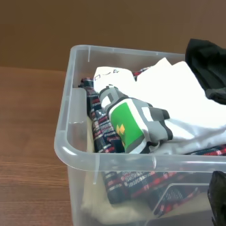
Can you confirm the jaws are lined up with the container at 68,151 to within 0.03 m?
No

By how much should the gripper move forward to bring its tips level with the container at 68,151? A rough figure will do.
Looking down the gripper's axis, the fingertips are behind the container at 68,151 by 6 cm.

